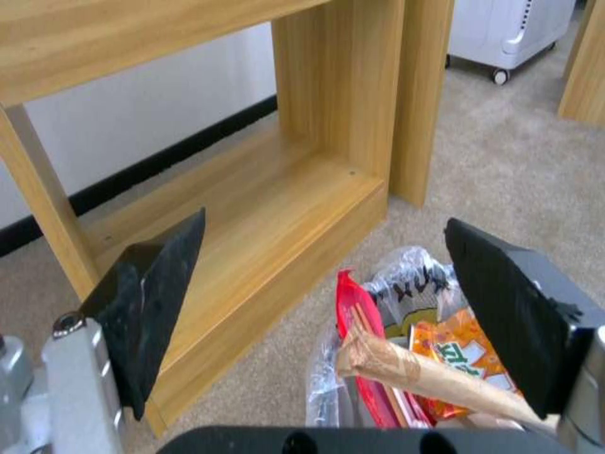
Say whether the bag seen at (409, 286) sits closer to the lens than the spot at pixel (159, 433) does.
Answer:
Yes.
Quick sanity check: the spot at pixel (250, 87) more than 2000 mm out from the camera?
Answer:
No.
What's the length of the vector from the bag seen at (409, 286) to the spot at pixel (279, 352)? Roughly is fine. Tell me briefly.
Answer:
Around 335 mm, point to point.
Work out how far the spot at pixel (284, 154) is from the camera's viewpoint. Roughly is fine. Answer in a sentence.
Answer:
That's 851 mm.
